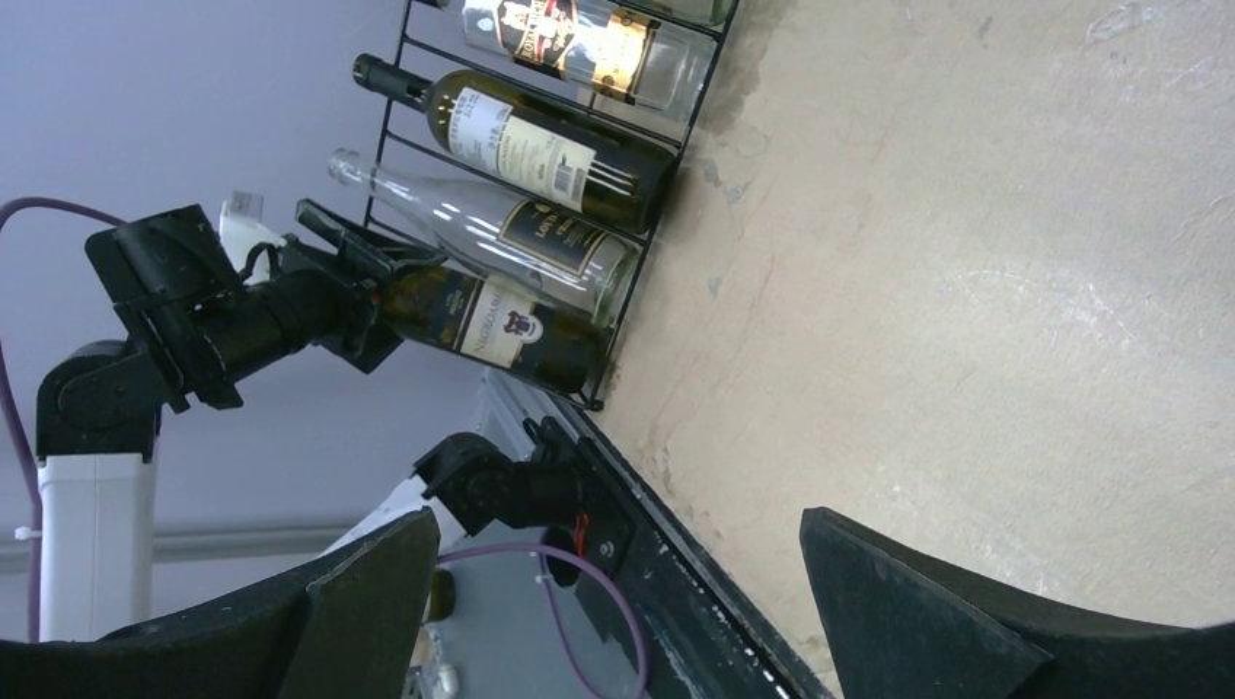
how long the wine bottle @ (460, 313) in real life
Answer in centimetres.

19.9

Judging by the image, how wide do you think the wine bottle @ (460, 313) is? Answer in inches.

2.8

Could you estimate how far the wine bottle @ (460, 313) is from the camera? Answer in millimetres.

548

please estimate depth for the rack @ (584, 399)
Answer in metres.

0.620

